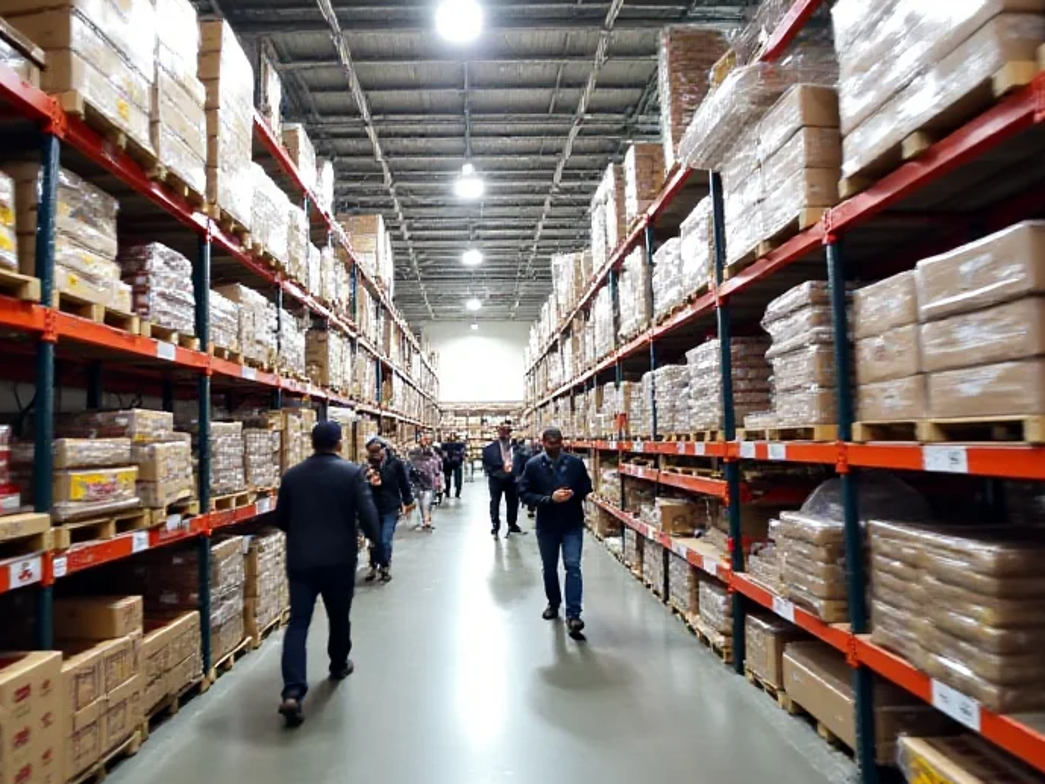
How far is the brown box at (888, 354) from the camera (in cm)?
274.2
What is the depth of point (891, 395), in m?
2.719
